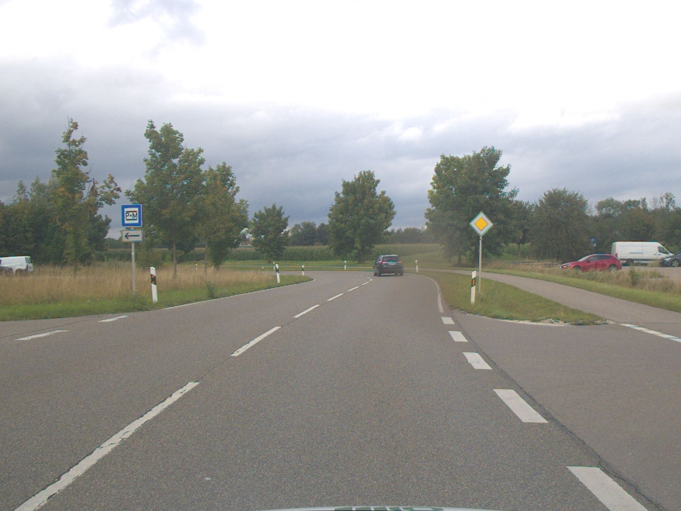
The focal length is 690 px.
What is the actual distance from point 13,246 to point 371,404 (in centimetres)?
7324

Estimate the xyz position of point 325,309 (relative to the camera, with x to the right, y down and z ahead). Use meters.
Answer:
(-0.39, 1.33, 17.83)

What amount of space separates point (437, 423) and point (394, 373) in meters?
2.43

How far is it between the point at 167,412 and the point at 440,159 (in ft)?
220

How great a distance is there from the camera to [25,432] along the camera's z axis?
5659mm

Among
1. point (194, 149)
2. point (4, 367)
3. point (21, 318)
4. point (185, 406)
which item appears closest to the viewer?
point (185, 406)

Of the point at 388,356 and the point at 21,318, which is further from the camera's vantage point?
the point at 21,318

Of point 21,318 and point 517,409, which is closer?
point 517,409

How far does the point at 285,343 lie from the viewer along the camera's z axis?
443 inches

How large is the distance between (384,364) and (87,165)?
21.5 metres

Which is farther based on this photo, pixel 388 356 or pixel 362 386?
pixel 388 356

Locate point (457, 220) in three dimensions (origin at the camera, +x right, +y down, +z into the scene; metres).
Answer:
(11.19, -3.19, 65.28)

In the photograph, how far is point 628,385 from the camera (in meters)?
8.19

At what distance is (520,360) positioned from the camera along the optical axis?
1010 centimetres

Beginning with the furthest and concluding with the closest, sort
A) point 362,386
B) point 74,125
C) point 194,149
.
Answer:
point 194,149
point 74,125
point 362,386

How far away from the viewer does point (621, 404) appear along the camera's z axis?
7092mm

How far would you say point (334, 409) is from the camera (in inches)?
266

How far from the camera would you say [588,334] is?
13222 mm

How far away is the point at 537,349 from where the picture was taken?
1122cm

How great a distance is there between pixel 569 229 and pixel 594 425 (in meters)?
71.5

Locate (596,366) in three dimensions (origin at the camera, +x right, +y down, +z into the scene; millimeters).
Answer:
(3610, 1490, 9639)

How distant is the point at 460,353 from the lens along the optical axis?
1074cm

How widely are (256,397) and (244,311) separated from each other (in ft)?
32.1
